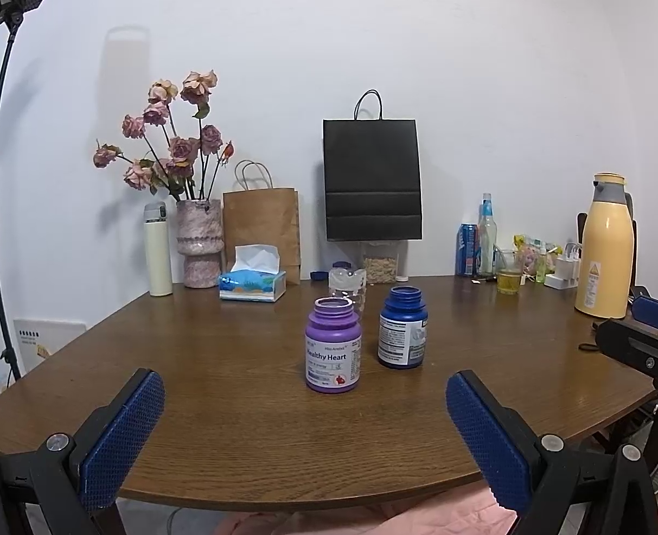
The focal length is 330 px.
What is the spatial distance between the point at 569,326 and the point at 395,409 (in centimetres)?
45.2

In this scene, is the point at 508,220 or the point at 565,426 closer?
the point at 565,426

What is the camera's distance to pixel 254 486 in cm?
21.0

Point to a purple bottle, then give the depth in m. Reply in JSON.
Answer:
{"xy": [332, 345], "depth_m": 0.346}

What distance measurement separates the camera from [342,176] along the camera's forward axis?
839 millimetres

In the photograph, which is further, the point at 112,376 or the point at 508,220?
the point at 508,220

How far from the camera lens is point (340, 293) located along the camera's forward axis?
1.894 ft

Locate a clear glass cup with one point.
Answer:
[347, 283]

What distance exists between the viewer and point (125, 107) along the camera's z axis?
84.0 cm

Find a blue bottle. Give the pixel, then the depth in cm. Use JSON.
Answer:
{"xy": [402, 328], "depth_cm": 40.3}

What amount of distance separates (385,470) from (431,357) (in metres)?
0.23

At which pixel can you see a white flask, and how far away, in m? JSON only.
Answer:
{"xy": [159, 249], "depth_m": 0.752}

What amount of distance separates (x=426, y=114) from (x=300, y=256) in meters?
0.60

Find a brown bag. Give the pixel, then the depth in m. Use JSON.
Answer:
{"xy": [261, 233], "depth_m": 0.893}

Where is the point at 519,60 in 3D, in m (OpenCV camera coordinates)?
(0.742, -0.785, 0.942)

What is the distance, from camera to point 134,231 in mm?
912

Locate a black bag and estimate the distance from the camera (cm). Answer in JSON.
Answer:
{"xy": [372, 182], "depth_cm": 84.0}

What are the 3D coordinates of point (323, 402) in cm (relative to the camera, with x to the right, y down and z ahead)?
(-0.4, 14.4, 33.9)

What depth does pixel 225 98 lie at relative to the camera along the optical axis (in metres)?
0.88

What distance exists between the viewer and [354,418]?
12.20 inches

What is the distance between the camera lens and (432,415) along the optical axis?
1.010 ft

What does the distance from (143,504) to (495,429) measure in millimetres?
296
